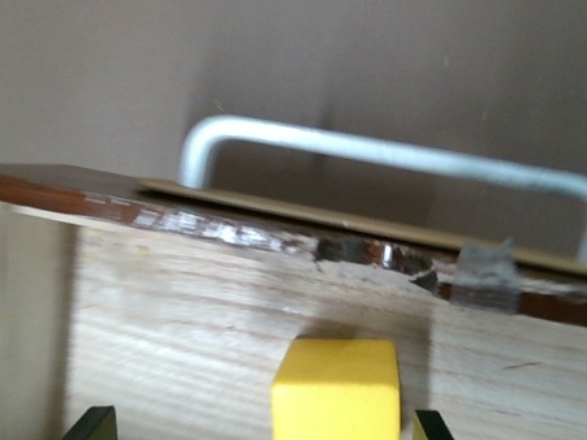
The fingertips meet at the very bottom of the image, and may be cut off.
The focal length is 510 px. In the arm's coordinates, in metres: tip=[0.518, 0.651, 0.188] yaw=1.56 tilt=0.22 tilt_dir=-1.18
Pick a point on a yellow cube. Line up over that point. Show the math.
Yellow cube: pixel (335, 389)
Spot straight below the gripper: (294, 368)
Gap right in the picture ≈ 0.017 m
Gap up in the picture ≈ -0.004 m
Picture right, in the arm's axes = (cos(yaw), sin(yaw)) = (cos(1.56), sin(1.56)) = (0.011, 1.000)
Picture up, in the arm's axes = (-sin(yaw), cos(yaw)) = (-1.000, 0.011)
Move = gap right × picture right + gap up × picture up = 0.017 × (0.011, 1.000) + (-0.004) × (-1.000, 0.011) = (0.004, 0.017) m
New position = tip + move = (0.518, 0.651) + (0.004, 0.017) = (0.522, 0.668) m
Distance to move = √(0.004² + 0.017²) = 0.017 m
Lined up to begin with (within 0.02 m)? 0.017 < 0.02, so yes
